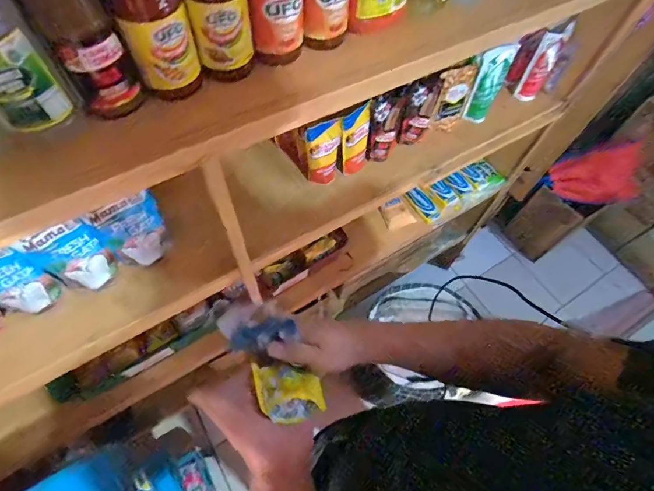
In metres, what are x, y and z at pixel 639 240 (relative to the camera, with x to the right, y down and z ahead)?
(1.589, -0.025, 1.868)

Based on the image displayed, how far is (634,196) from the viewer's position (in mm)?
1779

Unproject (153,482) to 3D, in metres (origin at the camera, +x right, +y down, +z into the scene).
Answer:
(-0.402, 0.547, 0.848)

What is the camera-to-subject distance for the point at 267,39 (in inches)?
15.19

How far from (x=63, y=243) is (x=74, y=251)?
0.019 m

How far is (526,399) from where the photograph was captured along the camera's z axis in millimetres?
418

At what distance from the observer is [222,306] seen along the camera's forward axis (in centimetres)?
82.2

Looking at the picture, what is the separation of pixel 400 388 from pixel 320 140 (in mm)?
405

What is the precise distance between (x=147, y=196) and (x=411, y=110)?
48.7 cm

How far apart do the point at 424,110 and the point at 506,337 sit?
0.463 m

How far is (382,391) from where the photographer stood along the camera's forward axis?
0.448 meters

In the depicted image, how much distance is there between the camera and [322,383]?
44.4cm

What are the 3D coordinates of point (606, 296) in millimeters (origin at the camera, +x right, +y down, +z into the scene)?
(1198, 219, 1573)

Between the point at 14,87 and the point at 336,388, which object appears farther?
the point at 336,388

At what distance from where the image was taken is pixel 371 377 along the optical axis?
0.455 m

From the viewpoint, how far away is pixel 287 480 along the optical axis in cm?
38.7

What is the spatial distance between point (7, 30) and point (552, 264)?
1.793 metres

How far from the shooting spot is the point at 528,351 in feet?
1.367

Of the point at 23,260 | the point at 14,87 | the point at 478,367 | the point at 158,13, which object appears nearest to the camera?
the point at 14,87

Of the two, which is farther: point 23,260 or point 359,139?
point 359,139

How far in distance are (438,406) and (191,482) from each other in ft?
3.161

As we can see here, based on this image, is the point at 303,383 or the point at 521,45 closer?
the point at 303,383

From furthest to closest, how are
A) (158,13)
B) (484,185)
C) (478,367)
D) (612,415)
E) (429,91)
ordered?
(484,185), (429,91), (478,367), (612,415), (158,13)
